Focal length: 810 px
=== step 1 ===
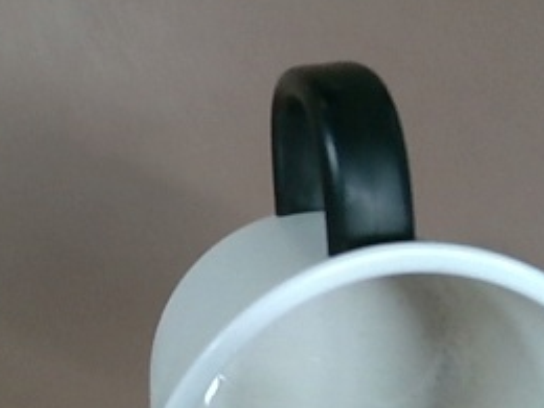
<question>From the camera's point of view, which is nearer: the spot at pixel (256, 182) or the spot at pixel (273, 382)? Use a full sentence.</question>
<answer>In the comparison between the spot at pixel (256, 182) and the spot at pixel (273, 382), the closer to the camera is the spot at pixel (273, 382).</answer>
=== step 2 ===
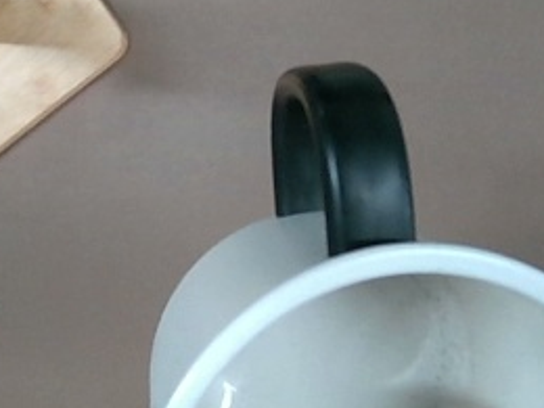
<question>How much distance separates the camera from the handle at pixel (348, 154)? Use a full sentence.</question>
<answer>The depth of the handle at pixel (348, 154) is 14.0cm.</answer>
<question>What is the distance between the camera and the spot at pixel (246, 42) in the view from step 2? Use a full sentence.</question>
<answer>Measured from the camera, the spot at pixel (246, 42) in the view from step 2 is 50.6cm away.</answer>
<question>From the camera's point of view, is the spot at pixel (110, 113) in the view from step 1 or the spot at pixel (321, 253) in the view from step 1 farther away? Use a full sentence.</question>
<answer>Of the spot at pixel (321, 253) in the view from step 1 and the spot at pixel (110, 113) in the view from step 1, the more remote from the camera is the spot at pixel (110, 113) in the view from step 1.</answer>
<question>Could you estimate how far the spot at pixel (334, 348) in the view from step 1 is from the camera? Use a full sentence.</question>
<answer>The spot at pixel (334, 348) in the view from step 1 is at a depth of 21.4cm.</answer>
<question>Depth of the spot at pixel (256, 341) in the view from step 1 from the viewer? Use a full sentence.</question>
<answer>The image puts the spot at pixel (256, 341) in the view from step 1 at a depth of 21.3cm.</answer>
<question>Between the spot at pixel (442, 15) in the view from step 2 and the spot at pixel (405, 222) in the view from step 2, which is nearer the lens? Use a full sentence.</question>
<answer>Of the spot at pixel (442, 15) in the view from step 2 and the spot at pixel (405, 222) in the view from step 2, the one nearer the lens is the spot at pixel (405, 222) in the view from step 2.</answer>
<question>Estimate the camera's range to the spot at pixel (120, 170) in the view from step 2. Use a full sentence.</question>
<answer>The depth of the spot at pixel (120, 170) in the view from step 2 is 52.5cm.</answer>
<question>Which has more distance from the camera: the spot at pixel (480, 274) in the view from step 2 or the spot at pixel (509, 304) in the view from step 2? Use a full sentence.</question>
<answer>Seen from the camera, of the spot at pixel (509, 304) in the view from step 2 and the spot at pixel (480, 274) in the view from step 2 the further one is the spot at pixel (509, 304) in the view from step 2.</answer>
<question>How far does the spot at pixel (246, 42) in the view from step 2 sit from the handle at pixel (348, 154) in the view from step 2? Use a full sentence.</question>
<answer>The spot at pixel (246, 42) in the view from step 2 lies at a distance from the handle at pixel (348, 154) in the view from step 2 of about 37.8cm.</answer>
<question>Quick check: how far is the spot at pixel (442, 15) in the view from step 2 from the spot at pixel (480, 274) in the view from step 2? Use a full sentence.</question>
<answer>The 3D distance between the spot at pixel (442, 15) in the view from step 2 and the spot at pixel (480, 274) in the view from step 2 comes to 37.5cm.</answer>
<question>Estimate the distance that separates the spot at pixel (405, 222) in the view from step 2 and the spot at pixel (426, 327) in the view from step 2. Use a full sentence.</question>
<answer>The straight-line distance between the spot at pixel (405, 222) in the view from step 2 and the spot at pixel (426, 327) in the view from step 2 is 7.1cm.</answer>
